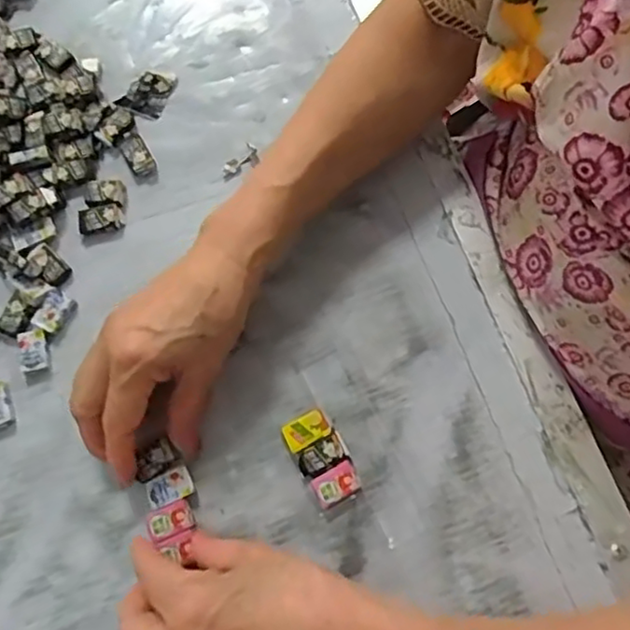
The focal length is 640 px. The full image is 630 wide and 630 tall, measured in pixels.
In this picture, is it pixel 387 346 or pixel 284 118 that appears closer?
pixel 387 346

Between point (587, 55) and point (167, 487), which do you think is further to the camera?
point (167, 487)

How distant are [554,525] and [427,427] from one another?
8.9cm

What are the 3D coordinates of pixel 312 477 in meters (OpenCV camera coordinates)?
(-0.002, 0.093, 0.388)

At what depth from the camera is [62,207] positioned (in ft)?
1.427

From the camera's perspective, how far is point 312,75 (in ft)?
1.479

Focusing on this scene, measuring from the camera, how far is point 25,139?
1.444 feet

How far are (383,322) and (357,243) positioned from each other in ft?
0.184

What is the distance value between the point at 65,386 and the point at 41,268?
7.9 centimetres

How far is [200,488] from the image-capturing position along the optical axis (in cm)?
39.4

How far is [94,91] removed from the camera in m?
0.433

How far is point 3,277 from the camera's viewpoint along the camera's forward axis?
0.421 meters

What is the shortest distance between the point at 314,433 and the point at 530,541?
5.39 inches

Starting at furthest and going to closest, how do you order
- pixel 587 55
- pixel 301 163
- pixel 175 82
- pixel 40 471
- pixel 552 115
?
pixel 175 82
pixel 40 471
pixel 301 163
pixel 552 115
pixel 587 55

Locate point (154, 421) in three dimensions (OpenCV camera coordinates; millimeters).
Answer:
(-96, 61, 390)

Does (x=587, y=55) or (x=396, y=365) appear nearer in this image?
(x=587, y=55)

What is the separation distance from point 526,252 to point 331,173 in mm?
126

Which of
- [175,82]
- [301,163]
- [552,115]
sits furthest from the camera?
[175,82]

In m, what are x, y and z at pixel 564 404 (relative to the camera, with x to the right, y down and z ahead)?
(0.149, 0.052, 0.396)

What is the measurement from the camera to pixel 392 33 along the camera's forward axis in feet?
1.216

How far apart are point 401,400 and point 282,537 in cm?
10.5

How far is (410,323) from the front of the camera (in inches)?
16.21

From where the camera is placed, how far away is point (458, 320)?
1.353 feet
